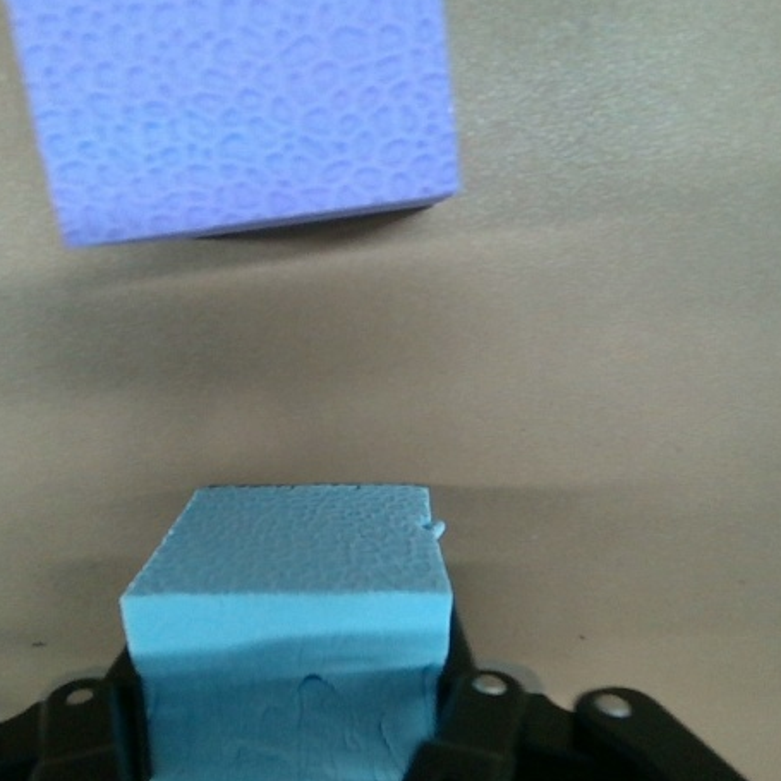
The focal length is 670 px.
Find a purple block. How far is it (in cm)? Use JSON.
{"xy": [244, 112], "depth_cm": 8.8}
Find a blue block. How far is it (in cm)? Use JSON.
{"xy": [287, 593], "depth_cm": 11.7}
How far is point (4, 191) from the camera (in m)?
0.15
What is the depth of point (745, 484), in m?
0.16
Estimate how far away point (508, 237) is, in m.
0.15
